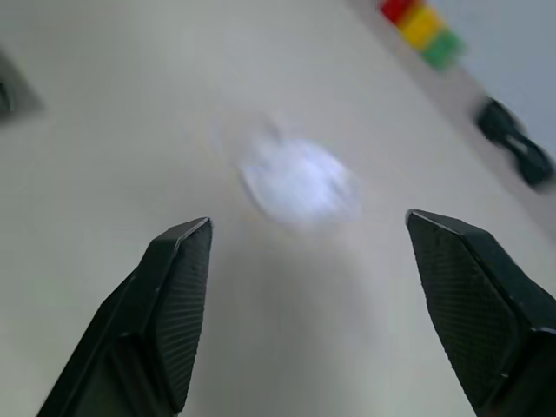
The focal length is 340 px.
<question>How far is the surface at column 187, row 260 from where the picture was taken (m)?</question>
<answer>0.077</answer>
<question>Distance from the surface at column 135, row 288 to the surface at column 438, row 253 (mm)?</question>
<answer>68</answer>
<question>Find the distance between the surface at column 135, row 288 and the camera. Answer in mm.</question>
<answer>64</answer>
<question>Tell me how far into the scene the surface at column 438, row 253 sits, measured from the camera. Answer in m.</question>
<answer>0.083</answer>
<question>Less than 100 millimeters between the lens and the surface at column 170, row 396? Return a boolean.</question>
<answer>true</answer>
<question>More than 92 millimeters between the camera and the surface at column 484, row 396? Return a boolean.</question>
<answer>false</answer>
